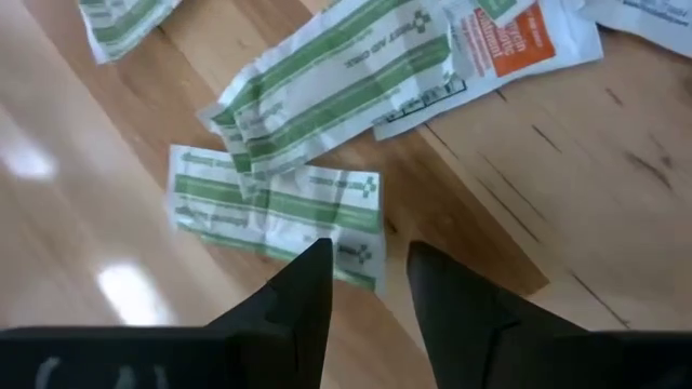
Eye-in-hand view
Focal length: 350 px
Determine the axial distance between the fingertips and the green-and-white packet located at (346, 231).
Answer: 0.4 in
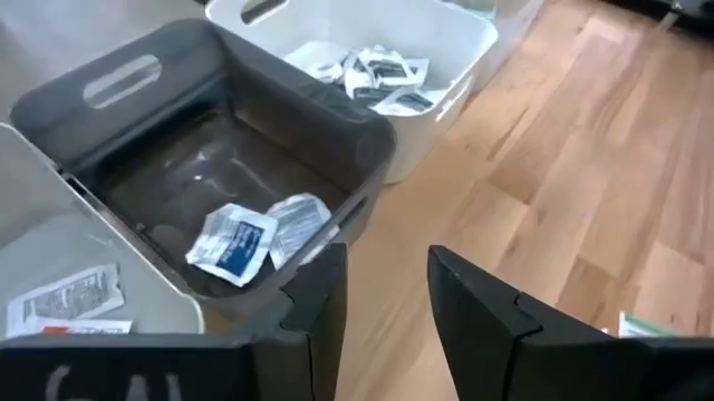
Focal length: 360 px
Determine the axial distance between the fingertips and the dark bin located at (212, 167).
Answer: 7.3 in
